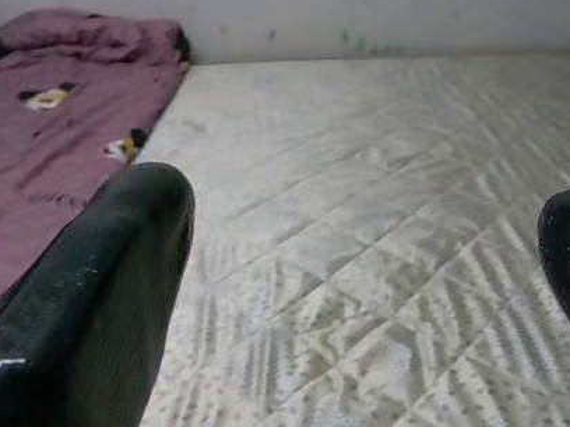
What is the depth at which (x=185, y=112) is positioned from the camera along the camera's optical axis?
3.808 ft

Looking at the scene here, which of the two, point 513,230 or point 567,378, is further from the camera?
point 513,230

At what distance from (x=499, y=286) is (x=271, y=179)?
0.40 meters

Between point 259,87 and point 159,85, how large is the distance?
0.691 ft

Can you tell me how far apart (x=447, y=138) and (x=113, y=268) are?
998mm

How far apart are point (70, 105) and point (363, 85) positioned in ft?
1.99

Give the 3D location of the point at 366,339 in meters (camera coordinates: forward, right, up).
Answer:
(0.627, 0.090, -0.137)

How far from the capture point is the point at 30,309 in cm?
6.5

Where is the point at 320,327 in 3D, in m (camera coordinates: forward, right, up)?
(0.648, 0.041, -0.127)

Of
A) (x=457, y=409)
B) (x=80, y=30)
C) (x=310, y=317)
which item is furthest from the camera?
(x=80, y=30)

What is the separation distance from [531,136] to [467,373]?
0.59 meters

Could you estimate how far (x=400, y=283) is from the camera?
2.287ft

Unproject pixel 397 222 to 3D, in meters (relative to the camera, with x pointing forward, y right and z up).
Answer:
(0.800, 0.159, -0.013)

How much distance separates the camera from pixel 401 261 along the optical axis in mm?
729

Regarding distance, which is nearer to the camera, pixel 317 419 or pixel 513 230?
pixel 317 419

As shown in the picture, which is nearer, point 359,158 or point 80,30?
point 359,158

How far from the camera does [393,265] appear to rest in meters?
0.73

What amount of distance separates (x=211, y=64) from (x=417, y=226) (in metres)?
0.81

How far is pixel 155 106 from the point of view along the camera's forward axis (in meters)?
1.15

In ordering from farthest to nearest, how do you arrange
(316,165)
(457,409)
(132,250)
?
(316,165)
(457,409)
(132,250)

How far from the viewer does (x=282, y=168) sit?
0.95 metres

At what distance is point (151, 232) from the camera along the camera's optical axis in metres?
0.08

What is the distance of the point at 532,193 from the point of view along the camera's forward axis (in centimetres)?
84.6
